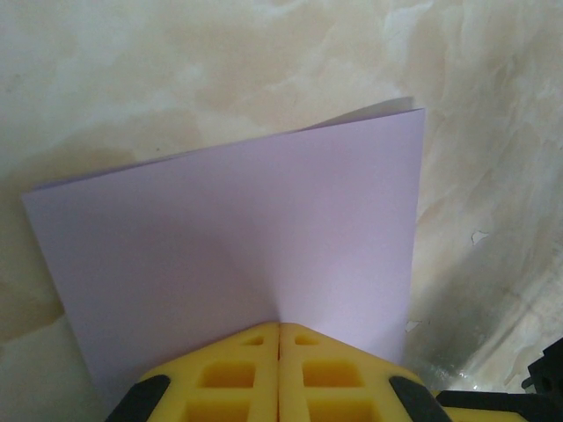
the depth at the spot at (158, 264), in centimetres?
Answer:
Around 6.9 cm.
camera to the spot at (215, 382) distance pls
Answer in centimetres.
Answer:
Around 7.3 cm.
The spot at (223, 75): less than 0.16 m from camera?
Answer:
Yes.
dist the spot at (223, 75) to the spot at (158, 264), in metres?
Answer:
Around 0.039 m.
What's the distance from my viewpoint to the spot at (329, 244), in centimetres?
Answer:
Around 9.6 cm.
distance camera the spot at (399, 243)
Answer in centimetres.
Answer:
Around 11.7 cm.
